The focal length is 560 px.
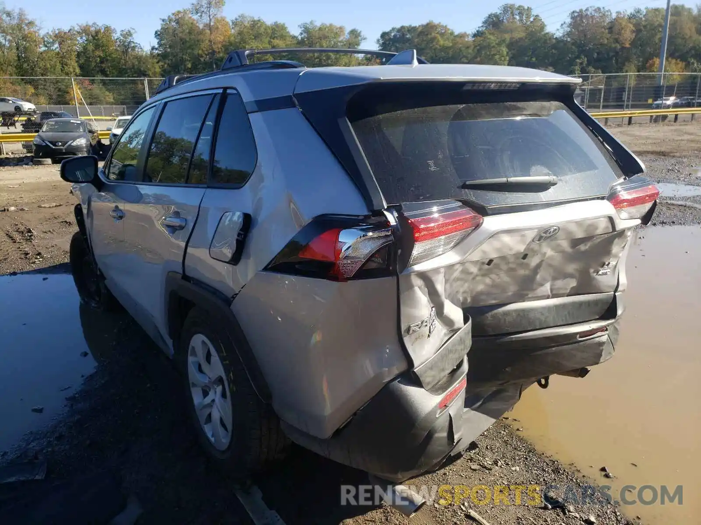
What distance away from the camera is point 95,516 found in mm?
2557

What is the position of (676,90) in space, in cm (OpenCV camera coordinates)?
(2065, -1090, 3544)

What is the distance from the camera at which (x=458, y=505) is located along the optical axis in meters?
2.62

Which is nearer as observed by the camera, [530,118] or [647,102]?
[530,118]

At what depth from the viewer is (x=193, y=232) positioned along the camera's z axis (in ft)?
8.87

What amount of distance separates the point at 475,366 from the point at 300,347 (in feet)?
2.55

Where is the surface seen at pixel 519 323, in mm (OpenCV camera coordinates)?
(718, 260, 2375)

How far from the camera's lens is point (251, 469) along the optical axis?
251 centimetres

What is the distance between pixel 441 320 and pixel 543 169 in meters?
0.90

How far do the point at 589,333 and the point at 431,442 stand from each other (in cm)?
104

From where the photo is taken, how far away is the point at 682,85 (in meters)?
35.6

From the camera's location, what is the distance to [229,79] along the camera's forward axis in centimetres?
274

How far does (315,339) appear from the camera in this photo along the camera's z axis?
6.63 ft

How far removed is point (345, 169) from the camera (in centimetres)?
201

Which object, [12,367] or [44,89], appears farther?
[44,89]

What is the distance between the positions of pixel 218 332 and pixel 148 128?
6.18 feet

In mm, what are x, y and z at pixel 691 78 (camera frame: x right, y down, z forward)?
(21966, -11893, 36000)

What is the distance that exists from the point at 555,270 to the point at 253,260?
4.25ft

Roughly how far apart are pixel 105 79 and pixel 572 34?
67578 mm

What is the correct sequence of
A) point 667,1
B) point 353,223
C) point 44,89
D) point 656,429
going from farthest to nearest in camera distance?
point 667,1 > point 44,89 > point 656,429 > point 353,223

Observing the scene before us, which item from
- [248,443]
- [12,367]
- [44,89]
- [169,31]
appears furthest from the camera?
[169,31]

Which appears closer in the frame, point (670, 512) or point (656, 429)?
point (670, 512)

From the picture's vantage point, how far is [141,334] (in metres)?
4.59
